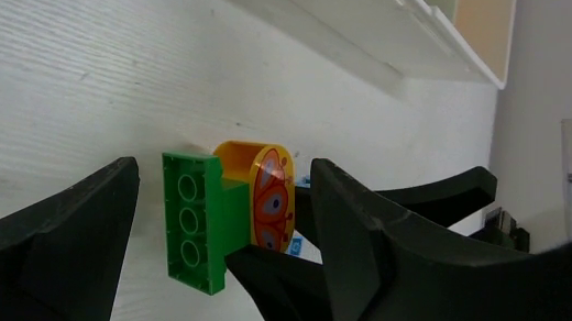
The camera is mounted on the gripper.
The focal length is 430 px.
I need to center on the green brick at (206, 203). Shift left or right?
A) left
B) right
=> A)
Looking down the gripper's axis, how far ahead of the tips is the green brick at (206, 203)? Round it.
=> 1cm
